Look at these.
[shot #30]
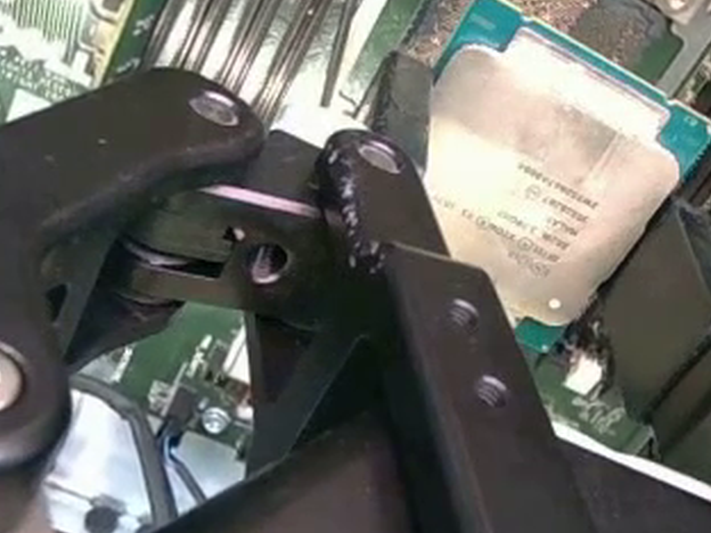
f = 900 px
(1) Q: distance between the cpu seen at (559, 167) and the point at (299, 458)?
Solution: 7.5 centimeters
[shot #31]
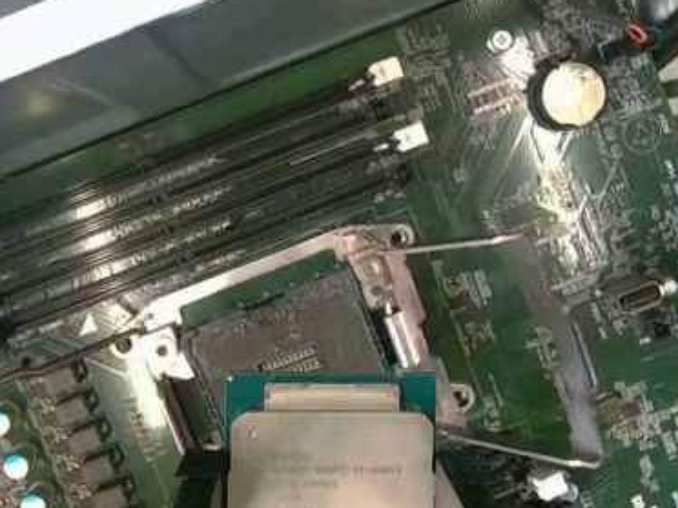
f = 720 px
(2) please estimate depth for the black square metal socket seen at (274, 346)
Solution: 23.3 centimeters
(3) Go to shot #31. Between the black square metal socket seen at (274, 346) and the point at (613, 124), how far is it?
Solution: 13.0 centimeters
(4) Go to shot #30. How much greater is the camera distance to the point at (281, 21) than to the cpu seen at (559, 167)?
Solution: 7.7 centimeters
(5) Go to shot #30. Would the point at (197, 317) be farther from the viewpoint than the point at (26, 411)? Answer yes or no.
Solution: yes
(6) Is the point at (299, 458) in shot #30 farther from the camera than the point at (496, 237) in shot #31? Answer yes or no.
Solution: no
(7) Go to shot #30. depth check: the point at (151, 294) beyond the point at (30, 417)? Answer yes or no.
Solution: yes
